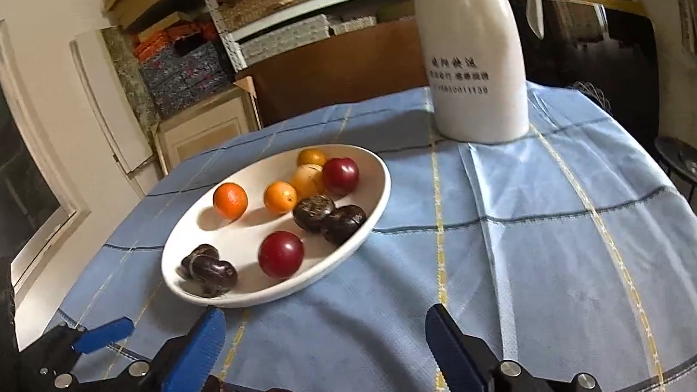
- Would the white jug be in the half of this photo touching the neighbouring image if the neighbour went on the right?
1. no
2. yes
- 2
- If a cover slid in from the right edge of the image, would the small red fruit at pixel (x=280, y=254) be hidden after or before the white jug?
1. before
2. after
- 2
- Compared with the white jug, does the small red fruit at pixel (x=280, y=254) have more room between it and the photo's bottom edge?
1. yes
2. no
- 2
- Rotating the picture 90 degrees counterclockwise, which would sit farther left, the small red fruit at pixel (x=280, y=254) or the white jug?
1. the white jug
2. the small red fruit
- 1
